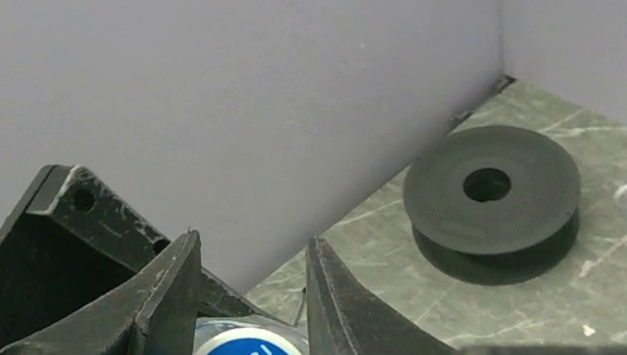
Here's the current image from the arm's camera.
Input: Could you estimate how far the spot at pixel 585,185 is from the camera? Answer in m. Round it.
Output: 0.72 m
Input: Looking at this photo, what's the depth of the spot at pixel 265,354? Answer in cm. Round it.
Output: 12 cm
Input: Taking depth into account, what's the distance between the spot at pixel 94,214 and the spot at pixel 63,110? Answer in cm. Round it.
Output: 41 cm
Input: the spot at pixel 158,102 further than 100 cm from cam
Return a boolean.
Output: false
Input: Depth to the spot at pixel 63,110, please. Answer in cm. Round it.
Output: 54 cm
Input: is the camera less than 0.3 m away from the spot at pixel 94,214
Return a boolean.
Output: true
